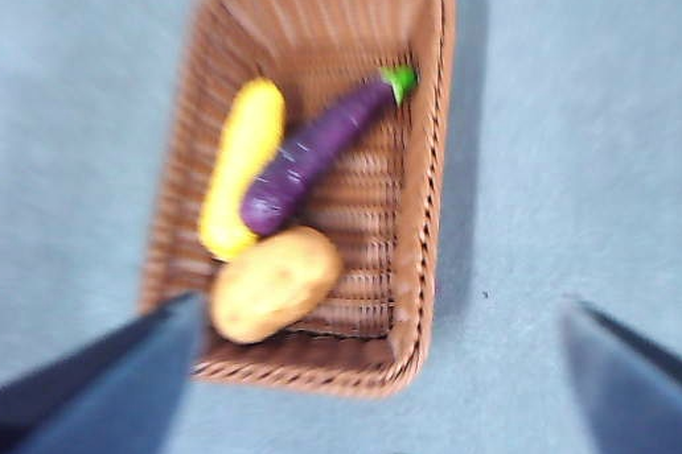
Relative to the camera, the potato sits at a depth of 14.4 in.
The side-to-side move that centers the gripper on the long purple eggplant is 2.0 in left.
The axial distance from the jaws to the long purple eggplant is 9.9 in.
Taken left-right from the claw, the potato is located 2.7 in left.
